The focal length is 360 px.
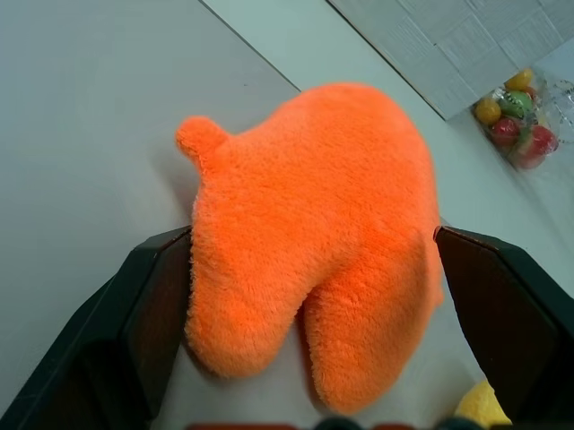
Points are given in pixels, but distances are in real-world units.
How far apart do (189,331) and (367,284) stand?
49 millimetres

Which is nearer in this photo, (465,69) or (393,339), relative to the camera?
(393,339)

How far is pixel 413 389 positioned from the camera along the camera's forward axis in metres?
0.135

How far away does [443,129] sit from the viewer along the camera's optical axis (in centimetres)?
30.8

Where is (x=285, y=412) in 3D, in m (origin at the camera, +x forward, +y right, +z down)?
(0.106, 0.000, 0.059)

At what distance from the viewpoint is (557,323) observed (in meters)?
0.060

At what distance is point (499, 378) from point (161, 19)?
0.551 feet

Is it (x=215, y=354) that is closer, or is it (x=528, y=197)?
(x=215, y=354)

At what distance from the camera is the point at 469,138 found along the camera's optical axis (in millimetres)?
345

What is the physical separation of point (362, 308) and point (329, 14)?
23.8 centimetres

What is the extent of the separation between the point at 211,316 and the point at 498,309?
64 millimetres

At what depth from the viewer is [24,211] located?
0.087m

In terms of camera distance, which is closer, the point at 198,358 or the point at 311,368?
the point at 198,358

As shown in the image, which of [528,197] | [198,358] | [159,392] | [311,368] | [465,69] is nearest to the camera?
[159,392]

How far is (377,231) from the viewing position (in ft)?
0.328

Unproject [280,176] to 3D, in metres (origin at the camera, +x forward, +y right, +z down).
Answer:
(0.092, -0.001, -0.011)

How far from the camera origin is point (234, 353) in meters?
0.084

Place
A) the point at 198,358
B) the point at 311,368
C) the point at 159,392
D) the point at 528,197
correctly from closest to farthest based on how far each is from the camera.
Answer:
the point at 159,392
the point at 198,358
the point at 311,368
the point at 528,197

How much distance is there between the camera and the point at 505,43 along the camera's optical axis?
0.847 ft

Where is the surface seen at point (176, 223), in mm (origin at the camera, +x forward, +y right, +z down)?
(108, -33, 2)

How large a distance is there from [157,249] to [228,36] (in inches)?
5.27

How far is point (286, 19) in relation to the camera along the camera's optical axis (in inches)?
8.43

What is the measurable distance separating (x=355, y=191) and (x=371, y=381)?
57mm
